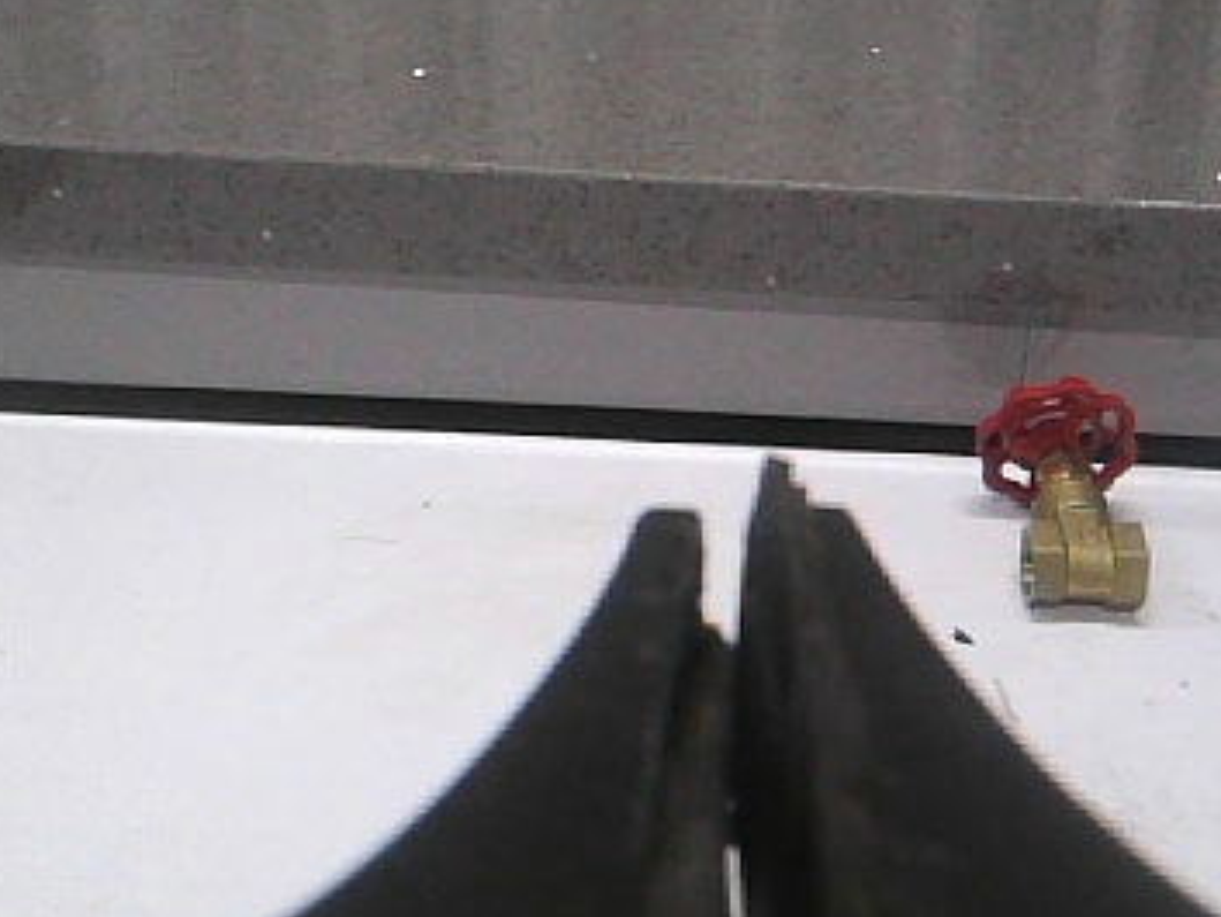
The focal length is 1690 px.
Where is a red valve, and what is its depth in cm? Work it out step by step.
Location: (1070, 413)
Edge pixels: (979, 448), (1133, 426)
Span in the image = sqrt((1133 - 979)^2 + (448 - 426)^2) = 156 px
Real span: about 4.9 cm
Depth = focal length * real span / span in the image = 1690 * 4.9 / 156 = 53.1 cm
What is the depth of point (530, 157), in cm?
56.8
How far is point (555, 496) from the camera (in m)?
0.543
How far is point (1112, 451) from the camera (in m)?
0.549
